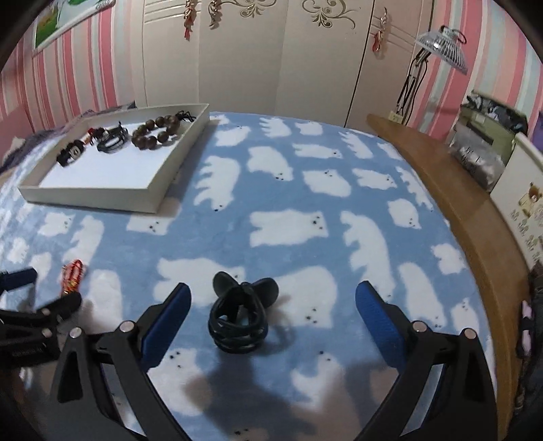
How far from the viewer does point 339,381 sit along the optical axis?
111 mm

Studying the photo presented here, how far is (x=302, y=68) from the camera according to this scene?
0.81 m

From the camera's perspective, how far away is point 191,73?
78.6cm

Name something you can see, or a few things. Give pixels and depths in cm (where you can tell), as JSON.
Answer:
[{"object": "lamp", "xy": [441, 41]}, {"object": "black coiled cord bracelet", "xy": [239, 315]}, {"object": "wardrobe", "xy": [272, 51], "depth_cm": 74.2}, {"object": "wooden ledge", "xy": [458, 204]}]

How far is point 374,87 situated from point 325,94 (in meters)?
0.29

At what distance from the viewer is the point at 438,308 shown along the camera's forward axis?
0.487ft

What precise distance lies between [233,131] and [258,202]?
0.17 m

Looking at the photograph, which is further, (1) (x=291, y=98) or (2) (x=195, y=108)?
(1) (x=291, y=98)

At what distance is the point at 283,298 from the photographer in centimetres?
15.2

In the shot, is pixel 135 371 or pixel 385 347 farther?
pixel 385 347

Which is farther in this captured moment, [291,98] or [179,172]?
[291,98]

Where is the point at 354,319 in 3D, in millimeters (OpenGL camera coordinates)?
(65, -76, -144)

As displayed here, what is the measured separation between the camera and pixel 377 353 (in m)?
0.12

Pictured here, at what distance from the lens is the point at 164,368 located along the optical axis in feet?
0.34

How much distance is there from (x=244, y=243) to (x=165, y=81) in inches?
43.21

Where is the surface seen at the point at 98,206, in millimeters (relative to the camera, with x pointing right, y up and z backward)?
(-200, 19, -178)

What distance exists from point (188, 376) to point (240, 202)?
0.17 metres

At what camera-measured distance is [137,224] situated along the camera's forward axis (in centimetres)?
18.0
